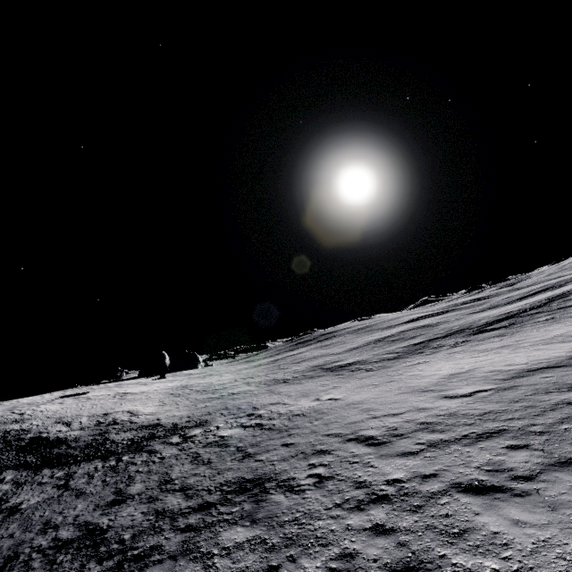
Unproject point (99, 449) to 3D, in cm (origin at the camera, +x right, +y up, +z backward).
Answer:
(-1341, -1174, -2058)

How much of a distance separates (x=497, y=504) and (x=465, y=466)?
1563 millimetres

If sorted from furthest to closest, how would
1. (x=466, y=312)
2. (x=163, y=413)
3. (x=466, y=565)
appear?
(x=466, y=312)
(x=163, y=413)
(x=466, y=565)

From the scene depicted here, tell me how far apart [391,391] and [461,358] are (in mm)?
6455

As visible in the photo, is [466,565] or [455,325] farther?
[455,325]

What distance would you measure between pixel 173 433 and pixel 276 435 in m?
10.1

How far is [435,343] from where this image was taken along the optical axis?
27.7 m

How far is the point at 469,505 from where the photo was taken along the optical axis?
18.6ft

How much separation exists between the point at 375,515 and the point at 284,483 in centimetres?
367

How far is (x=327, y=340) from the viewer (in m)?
78.4

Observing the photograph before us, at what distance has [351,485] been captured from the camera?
7730 millimetres

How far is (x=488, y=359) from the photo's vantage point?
16.5m

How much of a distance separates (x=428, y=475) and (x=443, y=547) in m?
2.32

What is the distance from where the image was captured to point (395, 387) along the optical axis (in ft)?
54.1

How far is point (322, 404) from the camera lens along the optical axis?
1730 centimetres

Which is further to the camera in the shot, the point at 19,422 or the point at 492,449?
the point at 19,422

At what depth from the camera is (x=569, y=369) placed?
11.2 metres

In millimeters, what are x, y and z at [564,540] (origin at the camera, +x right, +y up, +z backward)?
(4244, -3876, -4359)

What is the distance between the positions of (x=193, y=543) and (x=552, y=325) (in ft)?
79.8

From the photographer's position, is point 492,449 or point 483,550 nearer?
point 483,550

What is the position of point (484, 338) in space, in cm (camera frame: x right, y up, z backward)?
(1596, -420, -2295)

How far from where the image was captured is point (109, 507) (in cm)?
1163

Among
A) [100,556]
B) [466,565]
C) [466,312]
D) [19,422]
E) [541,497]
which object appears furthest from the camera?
[466,312]
